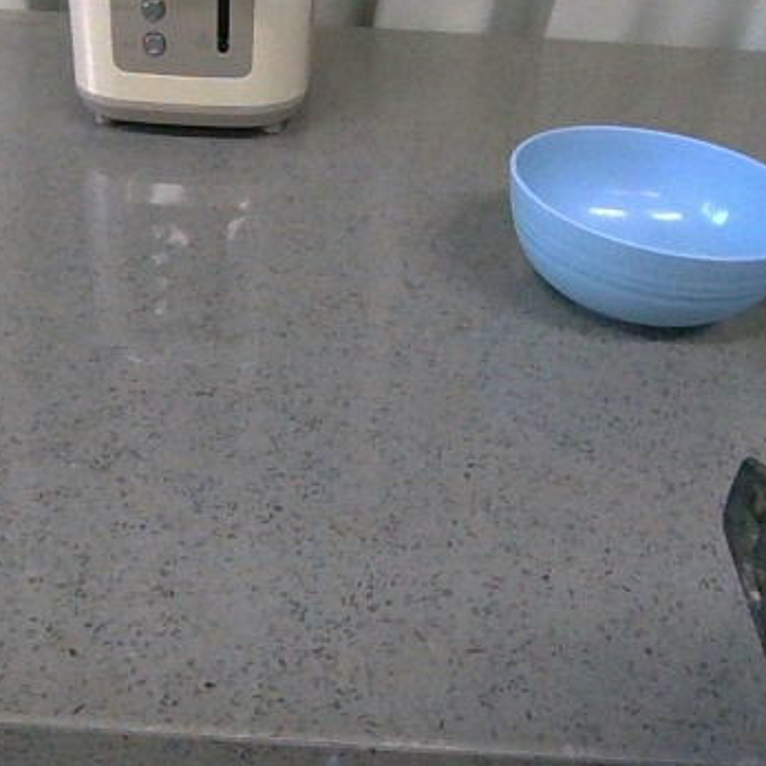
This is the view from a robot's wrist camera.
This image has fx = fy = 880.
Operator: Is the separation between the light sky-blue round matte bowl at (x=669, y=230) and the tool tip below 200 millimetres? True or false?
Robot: false
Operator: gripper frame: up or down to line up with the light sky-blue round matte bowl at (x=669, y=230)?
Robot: down
